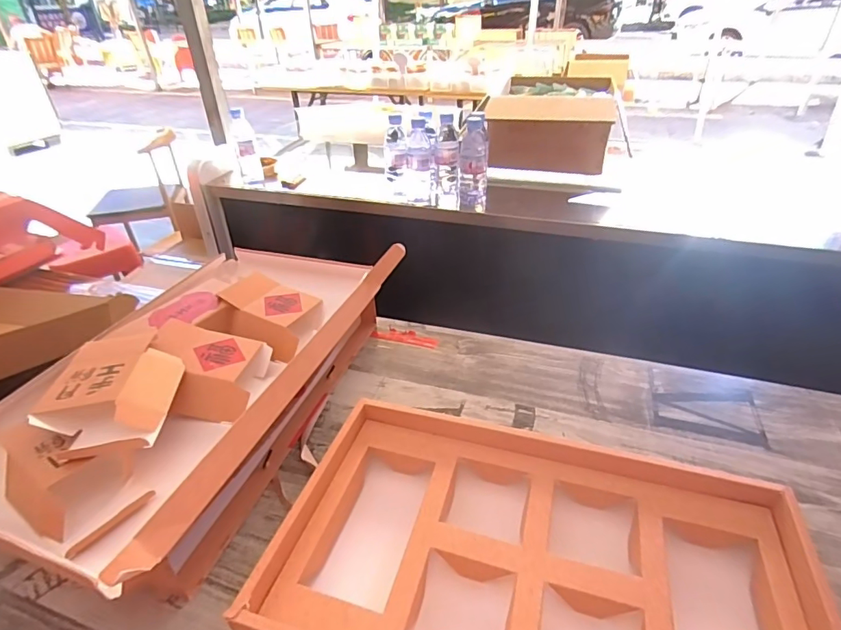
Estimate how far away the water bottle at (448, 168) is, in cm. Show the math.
Opposite edges: (447, 113), (446, 208)
Real span ≈ 22.1 cm
Apparent span = √((447 - 446)² + (208 - 113)²) = 95 px
Focal length ≈ 470 px
Distance = focal length · real span / apparent span = 470 · 22.1 / 95 = 109.3 cm
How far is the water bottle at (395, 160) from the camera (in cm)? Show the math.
Opposite edges: (395, 114), (395, 195)
Real span ≈ 18.9 cm
Apparent span = 195 - 114 = 81 px
Distance = focal length · real span / apparent span = 470 · 18.9 / 81 = 109.7 cm
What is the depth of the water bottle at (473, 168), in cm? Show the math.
Opposite edges: (474, 112), (472, 211)
Real span ≈ 22.2 cm
Apparent span = √((474 - 472)² + (211 - 112)²) = 99 px
Distance = focal length · real span / apparent span = 470 · 22.2 / 99 = 105.4 cm
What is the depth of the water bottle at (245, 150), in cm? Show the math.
Opposite edges: (236, 107), (255, 184)
Real span ≈ 19.7 cm
Apparent span = √((255 - 236)² + (184 - 107)²) = 79 px
Distance = focal length · real span / apparent span = 470 · 19.7 / 79 = 117.2 cm
